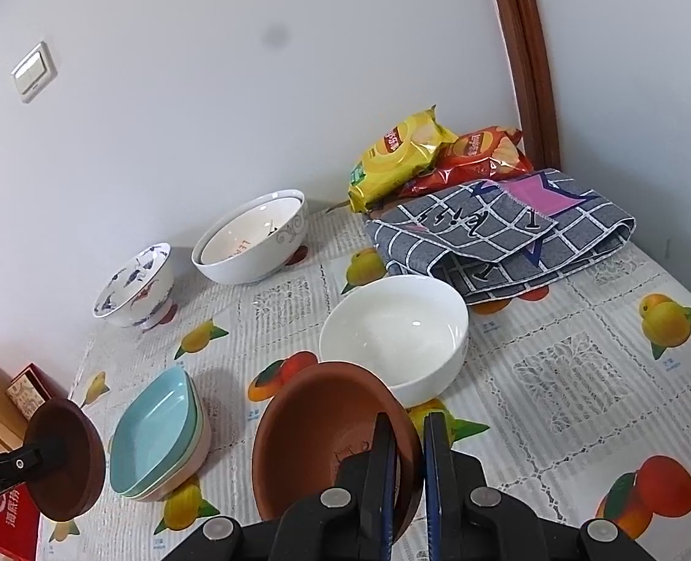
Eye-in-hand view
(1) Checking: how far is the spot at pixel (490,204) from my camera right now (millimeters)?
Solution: 422 millimeters
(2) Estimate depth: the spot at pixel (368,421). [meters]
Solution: 0.124 meters
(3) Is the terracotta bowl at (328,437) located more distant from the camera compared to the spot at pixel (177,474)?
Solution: no
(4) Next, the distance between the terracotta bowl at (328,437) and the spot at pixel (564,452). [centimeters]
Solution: 19.4 centimeters
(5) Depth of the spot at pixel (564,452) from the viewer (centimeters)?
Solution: 21.4 centimeters
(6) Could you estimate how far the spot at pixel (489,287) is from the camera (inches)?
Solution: 13.4 inches
